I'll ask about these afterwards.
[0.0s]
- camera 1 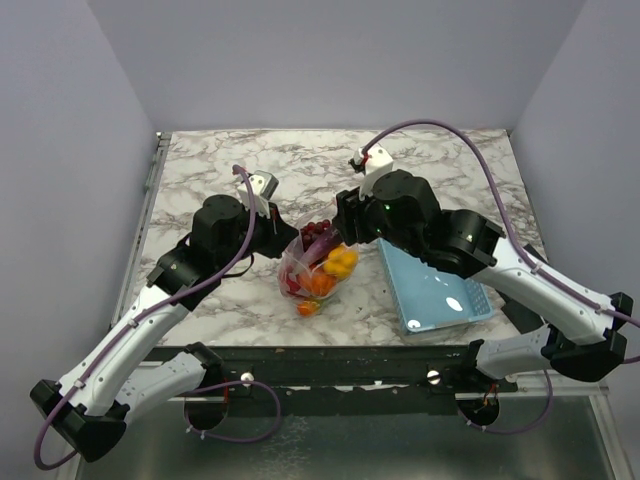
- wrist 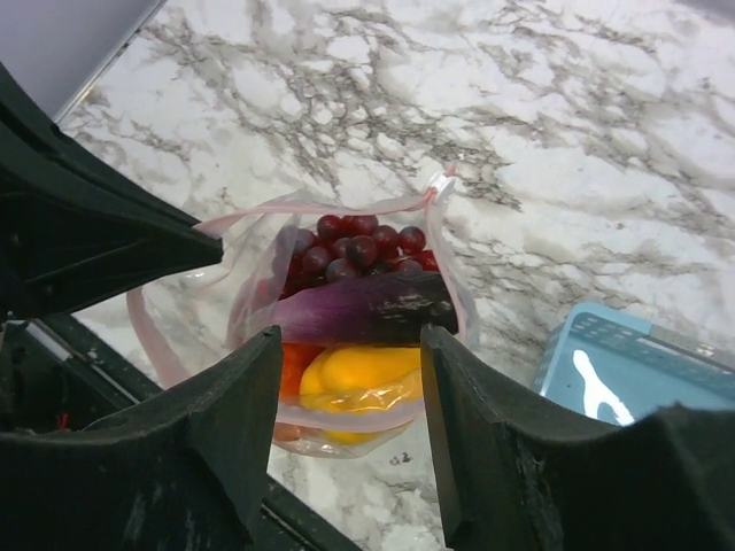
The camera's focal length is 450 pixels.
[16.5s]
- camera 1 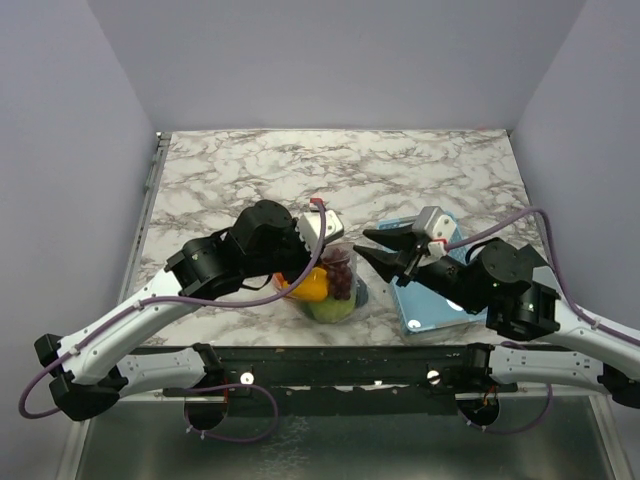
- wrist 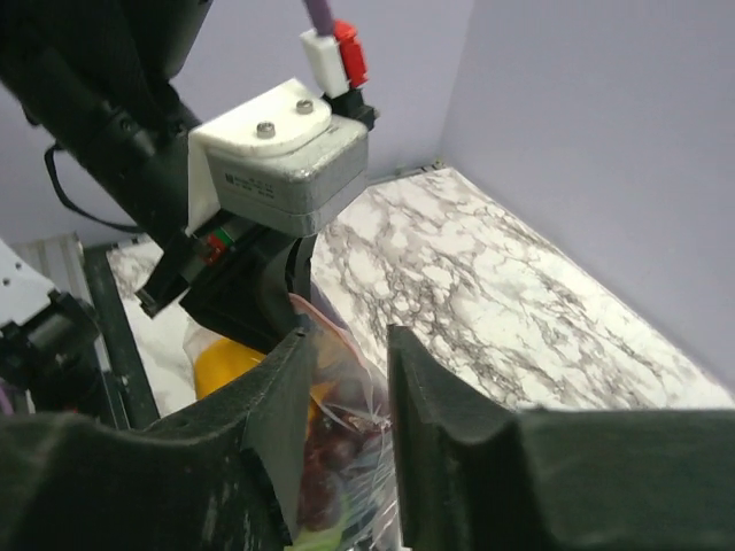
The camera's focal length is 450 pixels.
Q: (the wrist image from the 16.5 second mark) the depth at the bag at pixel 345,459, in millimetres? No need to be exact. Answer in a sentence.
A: The depth of the bag at pixel 345,459 is 251 mm.
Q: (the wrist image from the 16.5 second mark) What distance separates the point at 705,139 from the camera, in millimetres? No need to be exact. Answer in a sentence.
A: The point at 705,139 is at a depth of 590 mm.
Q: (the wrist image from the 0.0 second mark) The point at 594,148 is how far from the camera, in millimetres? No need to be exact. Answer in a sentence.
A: The depth of the point at 594,148 is 496 mm.
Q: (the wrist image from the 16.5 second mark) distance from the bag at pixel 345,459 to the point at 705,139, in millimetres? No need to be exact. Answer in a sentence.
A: The estimated distance from the point at 705,139 to the bag at pixel 345,459 is 639 mm.
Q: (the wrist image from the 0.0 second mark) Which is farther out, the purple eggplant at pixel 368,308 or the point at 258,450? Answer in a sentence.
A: Checking the purple eggplant at pixel 368,308 against the point at 258,450, the farther from the camera turns out to be the purple eggplant at pixel 368,308.
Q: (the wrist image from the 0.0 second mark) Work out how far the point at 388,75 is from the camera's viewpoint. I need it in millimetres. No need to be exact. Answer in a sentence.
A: The image puts the point at 388,75 at a depth of 544 mm.
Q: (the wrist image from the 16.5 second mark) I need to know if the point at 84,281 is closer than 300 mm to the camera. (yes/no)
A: no
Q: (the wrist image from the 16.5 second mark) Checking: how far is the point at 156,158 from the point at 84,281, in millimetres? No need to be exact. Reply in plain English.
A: Straight-line distance, the point at 156,158 to the point at 84,281: 553 mm.
